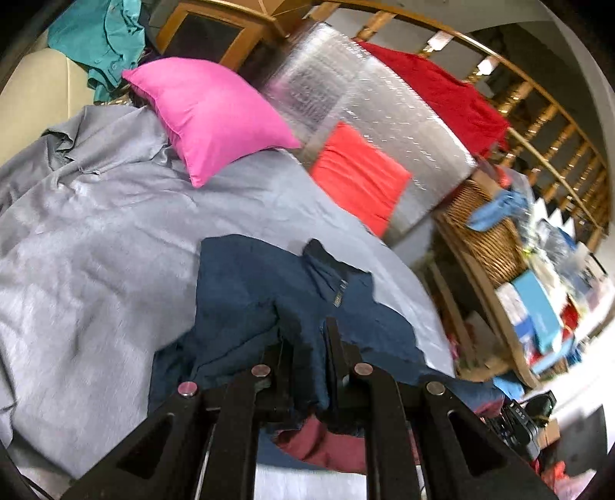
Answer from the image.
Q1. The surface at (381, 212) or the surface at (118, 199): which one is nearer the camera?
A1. the surface at (118, 199)

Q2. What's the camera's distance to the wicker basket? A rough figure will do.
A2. roughly 72 centimetres

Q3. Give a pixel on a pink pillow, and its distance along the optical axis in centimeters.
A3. (208, 112), 36 centimetres

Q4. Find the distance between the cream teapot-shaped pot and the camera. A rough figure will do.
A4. I can't spot any cream teapot-shaped pot.

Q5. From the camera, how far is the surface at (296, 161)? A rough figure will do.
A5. roughly 72 centimetres

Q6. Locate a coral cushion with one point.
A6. (358, 177)

